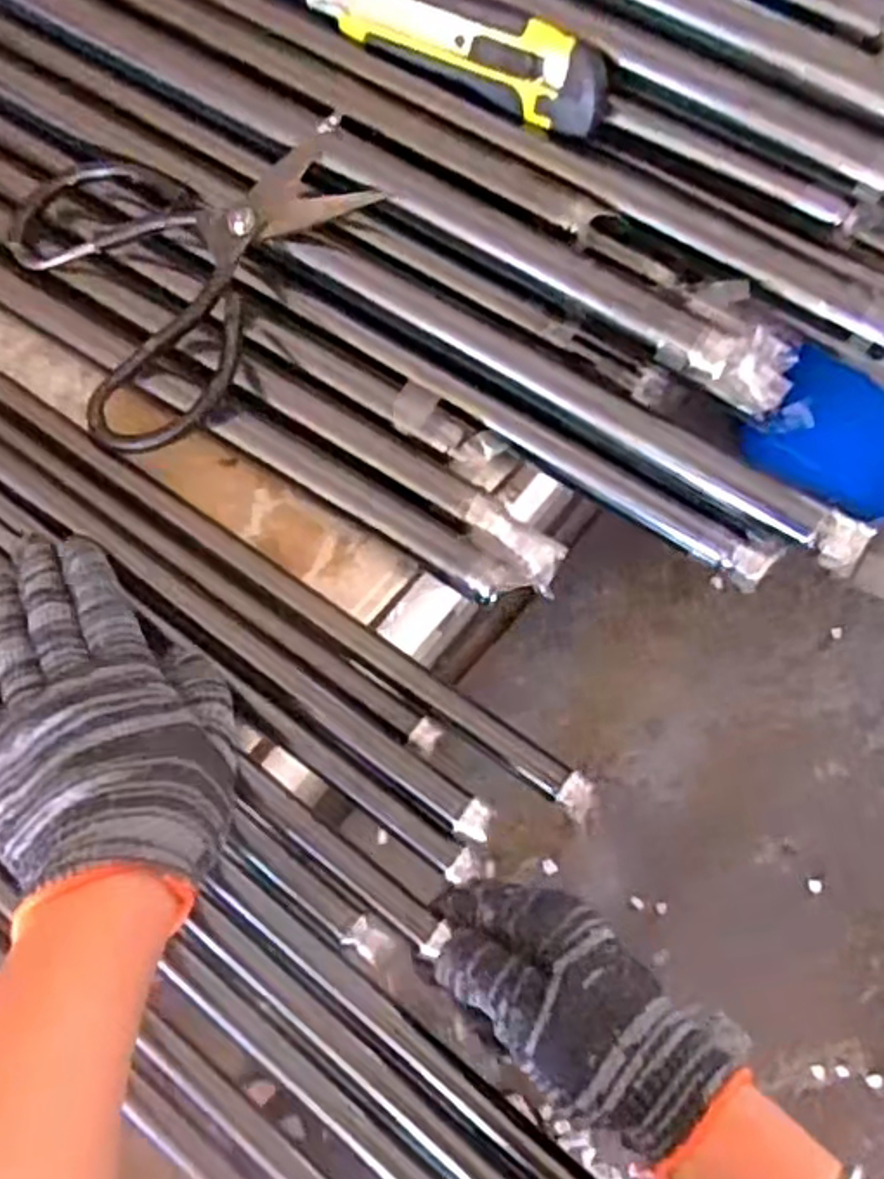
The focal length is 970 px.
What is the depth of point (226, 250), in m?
0.459
